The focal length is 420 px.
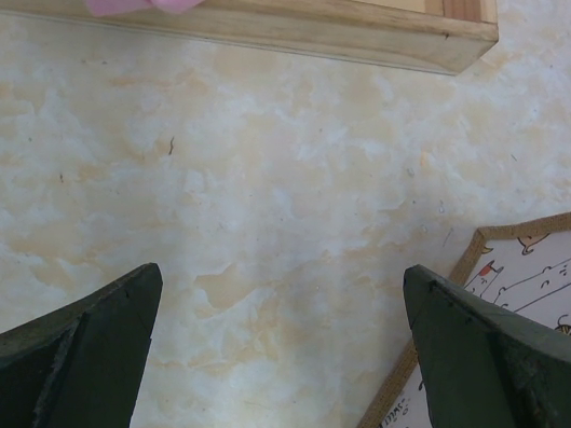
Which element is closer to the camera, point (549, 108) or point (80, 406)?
point (80, 406)

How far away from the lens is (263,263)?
307 mm

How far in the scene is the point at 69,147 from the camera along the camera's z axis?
29.2cm

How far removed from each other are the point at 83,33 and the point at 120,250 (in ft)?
0.54

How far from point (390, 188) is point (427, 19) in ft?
0.42

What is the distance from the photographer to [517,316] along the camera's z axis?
0.10m

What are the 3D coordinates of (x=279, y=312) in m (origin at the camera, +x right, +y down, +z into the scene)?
(-0.005, 0.071, 0.302)

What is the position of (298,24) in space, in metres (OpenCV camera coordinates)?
(0.009, -0.140, 0.311)

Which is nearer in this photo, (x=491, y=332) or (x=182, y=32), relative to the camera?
(x=491, y=332)

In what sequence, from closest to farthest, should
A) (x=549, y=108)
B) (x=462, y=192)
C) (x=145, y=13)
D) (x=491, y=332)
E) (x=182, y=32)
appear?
(x=491, y=332)
(x=145, y=13)
(x=182, y=32)
(x=462, y=192)
(x=549, y=108)

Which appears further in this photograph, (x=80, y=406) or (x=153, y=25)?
(x=153, y=25)

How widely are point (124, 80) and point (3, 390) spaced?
282 mm

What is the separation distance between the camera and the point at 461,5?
0.36 meters

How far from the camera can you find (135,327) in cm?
12.7

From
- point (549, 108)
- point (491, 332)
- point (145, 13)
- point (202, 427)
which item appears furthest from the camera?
point (549, 108)

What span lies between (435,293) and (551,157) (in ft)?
1.14

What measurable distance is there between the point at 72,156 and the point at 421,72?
0.960 ft

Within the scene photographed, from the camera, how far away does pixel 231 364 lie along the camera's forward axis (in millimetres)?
287

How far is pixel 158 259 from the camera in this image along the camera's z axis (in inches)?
11.45

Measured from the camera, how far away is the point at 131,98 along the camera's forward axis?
309 millimetres

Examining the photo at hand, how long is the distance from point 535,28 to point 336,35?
9.07 inches

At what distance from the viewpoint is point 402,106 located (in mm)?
361

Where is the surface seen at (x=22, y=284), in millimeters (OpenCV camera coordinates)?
(-171, 46, 268)
